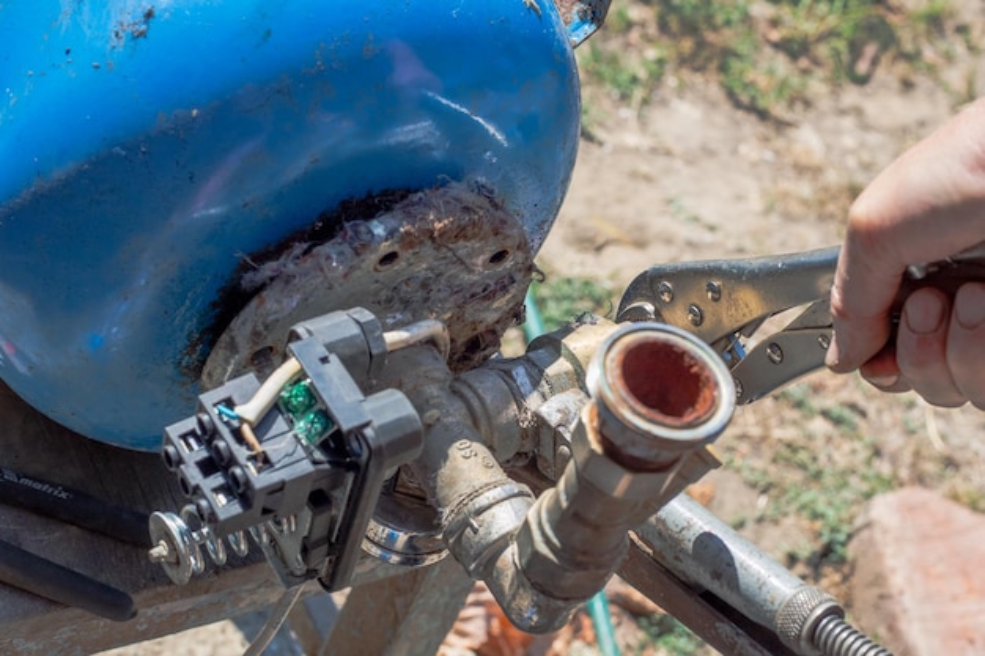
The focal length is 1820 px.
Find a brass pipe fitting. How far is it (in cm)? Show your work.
Position in the image: (617, 469)
Edge pixels: (520, 626), (696, 340)
Size in the image = sqrt((696 - 520)^2 + (626 - 340)^2) = 336 px
Real size: about 9.5 cm
Distance from the camera = focal length * real size / size in the image = 1820 * 9.5 / 336 = 51.5 cm
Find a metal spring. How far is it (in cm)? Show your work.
Position in the image: (192, 540)
Edge pixels: (150, 551), (288, 523)
Size in the image = sqrt((288 - 150)^2 + (551 - 523)^2) = 141 px
Real size: about 4.8 cm
Distance from the camera = focal length * real size / size in the image = 1820 * 4.8 / 141 = 62.0 cm
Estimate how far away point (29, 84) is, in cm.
59.2
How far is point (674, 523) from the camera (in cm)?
64.1
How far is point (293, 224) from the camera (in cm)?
61.4
